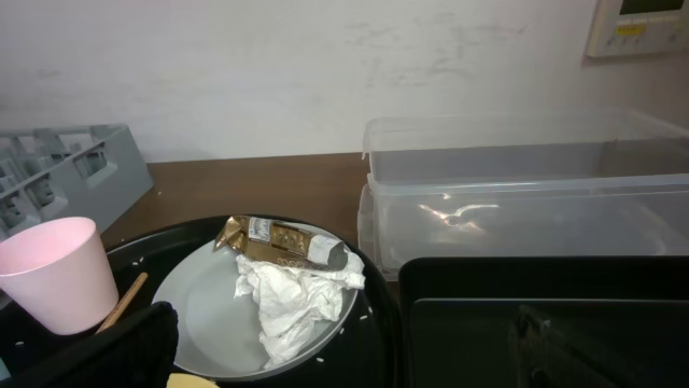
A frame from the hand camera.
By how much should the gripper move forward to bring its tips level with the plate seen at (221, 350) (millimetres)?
132 millimetres ahead.
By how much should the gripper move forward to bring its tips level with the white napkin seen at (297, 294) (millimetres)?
153 millimetres ahead.
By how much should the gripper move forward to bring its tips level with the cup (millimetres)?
147 millimetres ahead.
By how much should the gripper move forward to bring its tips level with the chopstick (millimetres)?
196 millimetres ahead.
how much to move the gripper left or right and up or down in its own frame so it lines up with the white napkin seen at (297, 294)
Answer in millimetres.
It's 37 millimetres left and 123 millimetres down.
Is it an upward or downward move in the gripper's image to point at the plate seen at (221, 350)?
That's a move down.
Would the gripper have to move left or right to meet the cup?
Pretty sure it's left.
